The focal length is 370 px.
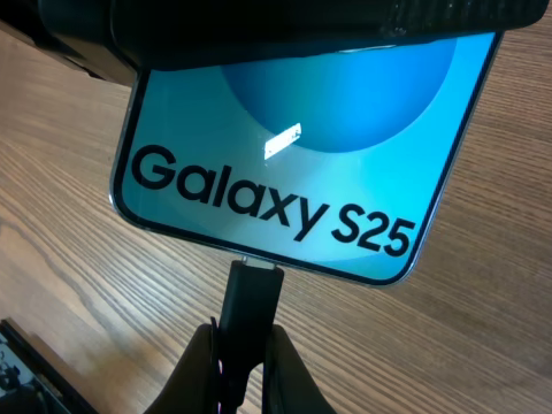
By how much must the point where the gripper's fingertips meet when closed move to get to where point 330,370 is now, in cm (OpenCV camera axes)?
(5.1, 9.4, 20.1)

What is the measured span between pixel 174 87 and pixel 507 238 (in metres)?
0.25

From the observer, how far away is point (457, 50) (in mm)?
79

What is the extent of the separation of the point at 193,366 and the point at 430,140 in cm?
6.6

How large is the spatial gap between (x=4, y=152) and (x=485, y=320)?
1.936ft

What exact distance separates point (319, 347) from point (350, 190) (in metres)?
0.25

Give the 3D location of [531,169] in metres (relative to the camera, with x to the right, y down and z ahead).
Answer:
(0.161, -0.024, 0.248)

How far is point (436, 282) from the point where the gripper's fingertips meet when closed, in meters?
0.21

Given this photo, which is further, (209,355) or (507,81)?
(507,81)

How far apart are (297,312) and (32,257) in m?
0.36

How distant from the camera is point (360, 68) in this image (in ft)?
0.25

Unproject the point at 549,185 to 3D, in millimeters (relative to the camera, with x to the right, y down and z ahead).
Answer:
(168, -13, 244)

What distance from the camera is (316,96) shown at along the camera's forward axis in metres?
0.07

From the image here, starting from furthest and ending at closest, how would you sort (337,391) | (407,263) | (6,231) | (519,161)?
(6,231) > (337,391) > (519,161) > (407,263)

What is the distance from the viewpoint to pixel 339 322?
294mm

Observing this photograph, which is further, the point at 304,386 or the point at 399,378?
the point at 399,378

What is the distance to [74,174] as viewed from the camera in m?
0.43

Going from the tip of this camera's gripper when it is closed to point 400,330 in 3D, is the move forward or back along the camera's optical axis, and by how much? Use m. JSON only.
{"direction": "forward", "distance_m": 0.182}

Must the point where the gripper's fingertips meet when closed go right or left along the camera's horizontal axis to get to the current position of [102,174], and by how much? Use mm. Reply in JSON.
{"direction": "left", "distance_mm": 188}

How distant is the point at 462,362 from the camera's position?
0.853 feet

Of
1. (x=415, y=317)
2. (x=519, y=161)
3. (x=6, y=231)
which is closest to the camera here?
(x=519, y=161)

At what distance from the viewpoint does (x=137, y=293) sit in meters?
0.38

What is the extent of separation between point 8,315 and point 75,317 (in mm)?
142

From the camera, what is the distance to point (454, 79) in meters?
0.08

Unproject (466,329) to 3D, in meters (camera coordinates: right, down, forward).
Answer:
(0.126, 0.082, 0.260)

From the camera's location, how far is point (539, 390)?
24.3cm

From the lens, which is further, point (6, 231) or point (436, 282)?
point (6, 231)
